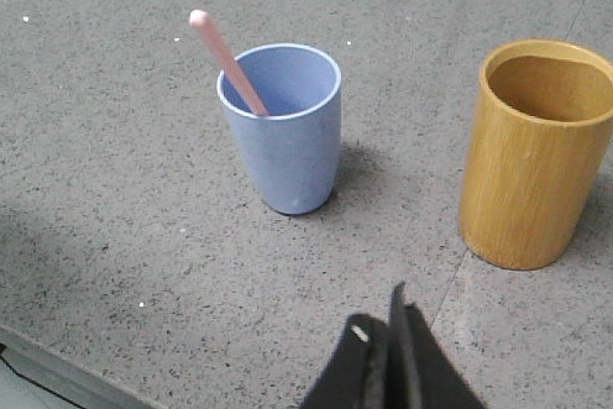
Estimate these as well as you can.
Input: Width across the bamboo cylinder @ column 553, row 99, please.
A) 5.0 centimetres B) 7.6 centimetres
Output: B
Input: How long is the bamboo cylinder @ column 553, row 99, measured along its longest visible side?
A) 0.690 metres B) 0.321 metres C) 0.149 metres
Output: C
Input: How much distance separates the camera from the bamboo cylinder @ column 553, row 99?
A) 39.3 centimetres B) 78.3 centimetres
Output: A
